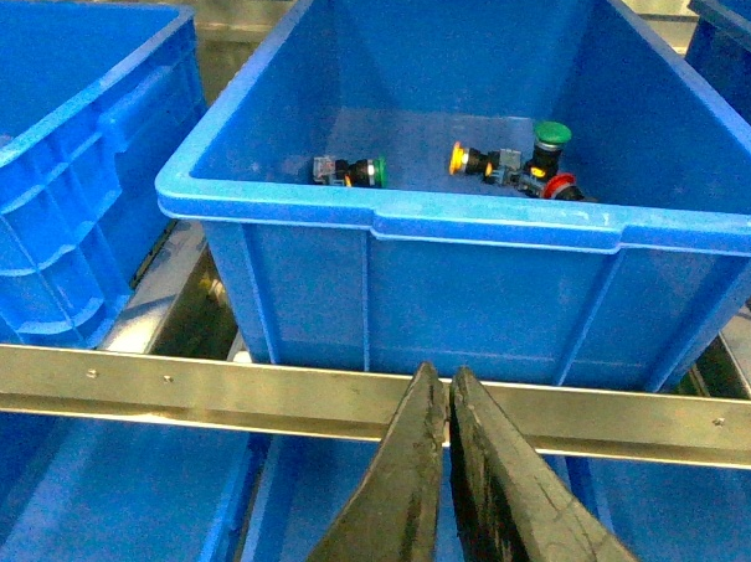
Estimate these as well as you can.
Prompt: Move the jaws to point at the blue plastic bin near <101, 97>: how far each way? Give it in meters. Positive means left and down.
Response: (0.221, 0.000)

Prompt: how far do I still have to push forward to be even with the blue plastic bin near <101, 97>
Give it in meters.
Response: 0.289

